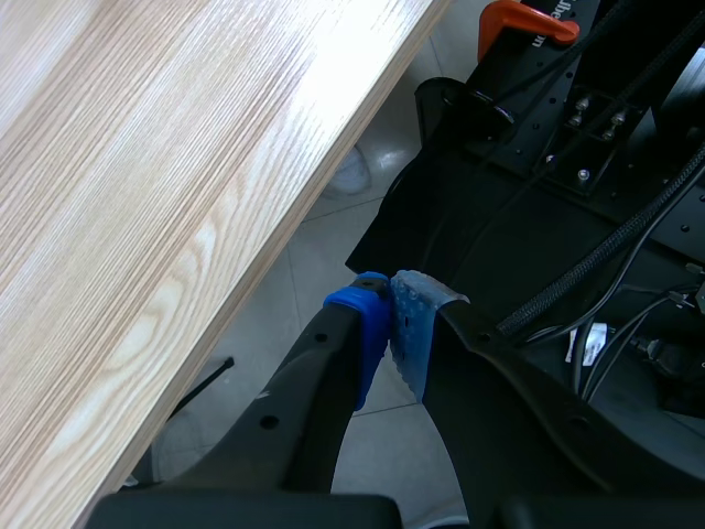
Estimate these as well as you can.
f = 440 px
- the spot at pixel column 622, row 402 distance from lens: 343 mm
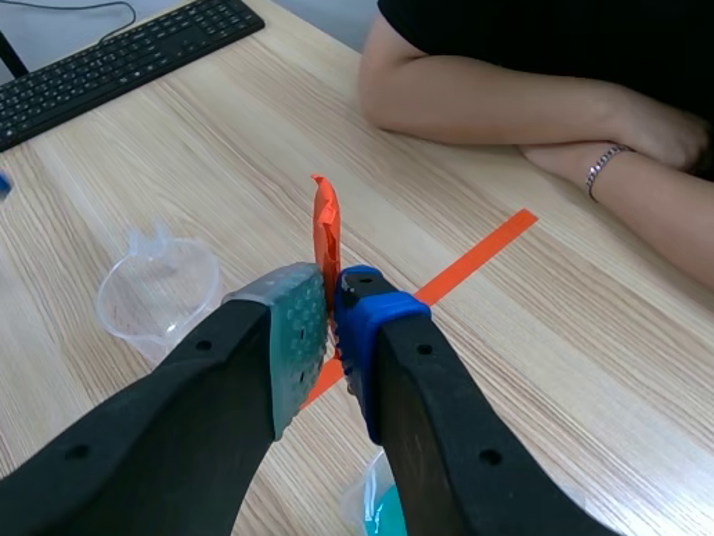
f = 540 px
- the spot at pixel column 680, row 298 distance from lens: 448 mm
